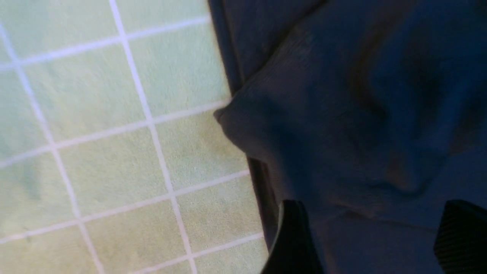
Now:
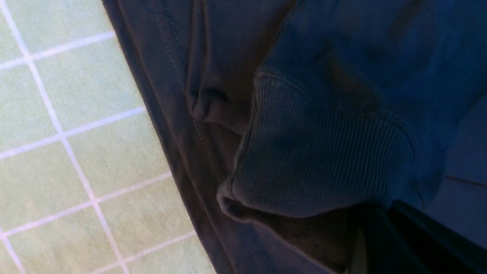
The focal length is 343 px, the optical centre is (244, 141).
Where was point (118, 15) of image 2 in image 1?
[237, 87]
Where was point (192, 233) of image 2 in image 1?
out of view
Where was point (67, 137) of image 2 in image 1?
[175, 196]
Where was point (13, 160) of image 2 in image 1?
[124, 214]
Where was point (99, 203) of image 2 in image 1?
[194, 258]
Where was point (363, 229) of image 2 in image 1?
on the gripper
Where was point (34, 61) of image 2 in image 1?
[156, 124]
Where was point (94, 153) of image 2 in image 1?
[197, 212]
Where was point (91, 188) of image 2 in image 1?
[189, 244]
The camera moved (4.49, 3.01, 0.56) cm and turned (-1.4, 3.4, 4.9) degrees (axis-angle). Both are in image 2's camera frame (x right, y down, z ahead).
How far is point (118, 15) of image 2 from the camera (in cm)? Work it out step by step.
Same point in image 1: (237, 87)
Lens distortion: small
With the camera's turn undone = (237, 87) rotated by (1.4, -3.4, -4.9) degrees = (212, 80)
Parallax in x = 212 - 118 = 94 px
Pixels from centre = 212 - 244 = -32 px
Depth = (focal length * move right - pixels from centre * move ahead) / parallax = (343 * 4.49 - (-32) * 0.56) / 94 = (1540.07 - (-17.92)) / 94 = 1557.99 / 94 = 16.6 cm
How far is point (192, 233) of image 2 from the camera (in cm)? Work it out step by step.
Same point in image 1: out of view, so can't triangulate
Depth by eye ~ 20.6 cm
